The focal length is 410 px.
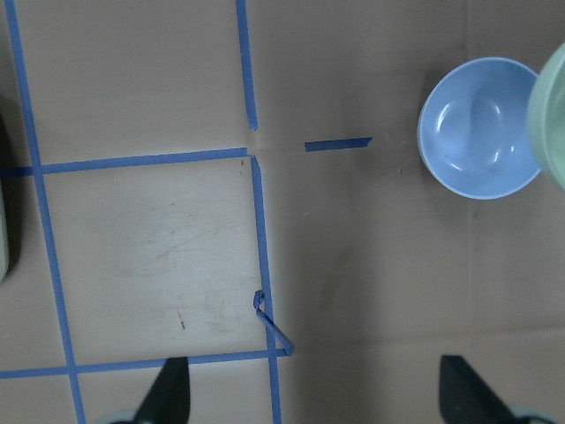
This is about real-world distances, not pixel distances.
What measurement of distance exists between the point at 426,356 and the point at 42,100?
525mm

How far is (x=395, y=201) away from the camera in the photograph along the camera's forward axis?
46.1cm

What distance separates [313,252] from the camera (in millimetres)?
469

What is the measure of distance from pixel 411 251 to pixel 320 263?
10.6 cm

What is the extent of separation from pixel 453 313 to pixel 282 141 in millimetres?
284

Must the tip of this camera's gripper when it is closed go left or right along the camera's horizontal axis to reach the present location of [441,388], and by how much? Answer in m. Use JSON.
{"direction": "right", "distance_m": 0.043}

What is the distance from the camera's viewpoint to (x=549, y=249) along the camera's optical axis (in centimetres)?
47.2

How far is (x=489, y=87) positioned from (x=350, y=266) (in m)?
0.24

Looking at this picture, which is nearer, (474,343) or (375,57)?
(375,57)

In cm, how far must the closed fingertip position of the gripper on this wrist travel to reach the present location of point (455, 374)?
5.2

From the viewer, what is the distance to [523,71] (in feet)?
1.26

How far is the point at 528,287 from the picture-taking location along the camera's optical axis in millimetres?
479

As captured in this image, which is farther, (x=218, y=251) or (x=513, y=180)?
(x=218, y=251)

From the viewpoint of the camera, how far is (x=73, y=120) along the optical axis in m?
0.44

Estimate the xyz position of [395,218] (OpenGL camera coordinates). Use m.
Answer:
(0.124, -0.008, -0.464)

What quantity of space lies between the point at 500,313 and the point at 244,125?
14.55 inches

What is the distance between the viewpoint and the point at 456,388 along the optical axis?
13.0cm

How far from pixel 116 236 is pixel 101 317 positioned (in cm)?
10.1

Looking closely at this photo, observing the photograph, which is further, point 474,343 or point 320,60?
point 474,343

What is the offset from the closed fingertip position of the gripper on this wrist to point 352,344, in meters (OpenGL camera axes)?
(0.067, -0.101, -0.328)

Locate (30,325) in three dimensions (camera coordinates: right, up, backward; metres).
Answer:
(-0.301, -0.134, -0.479)

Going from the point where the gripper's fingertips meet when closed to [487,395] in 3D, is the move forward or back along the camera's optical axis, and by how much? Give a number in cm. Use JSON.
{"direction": "back", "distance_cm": 4.4}

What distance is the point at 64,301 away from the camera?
0.47 meters

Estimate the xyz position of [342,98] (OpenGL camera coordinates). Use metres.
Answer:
(0.061, 0.122, -0.442)

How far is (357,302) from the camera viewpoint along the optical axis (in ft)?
1.57
